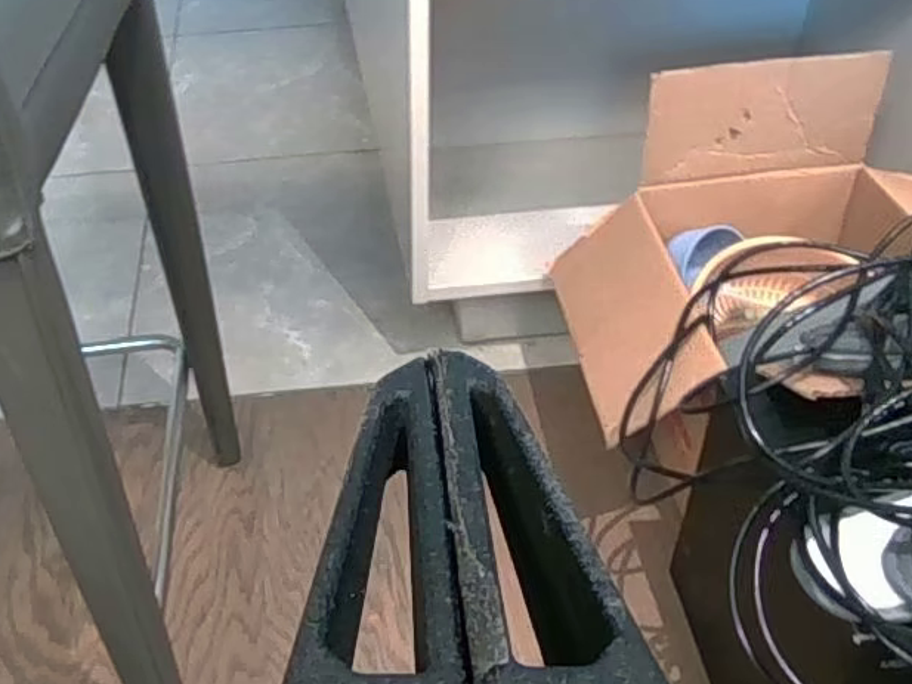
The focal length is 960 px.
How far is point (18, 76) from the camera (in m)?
0.427
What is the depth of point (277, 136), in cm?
162.5
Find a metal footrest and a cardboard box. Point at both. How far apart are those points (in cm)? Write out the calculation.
Metal footrest: pixel (152, 343), depth ≈ 97.9 cm
Cardboard box: pixel (757, 169), depth ≈ 100.6 cm
Difference across the image ≈ 66.0 cm
Depth difference = 100.6 − 97.9 = 2.7 cm
Straight-line distance = √(difference across the image² + depth difference²) = √(66.0² + 2.7²) = 66.1 cm
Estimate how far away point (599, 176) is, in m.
1.286
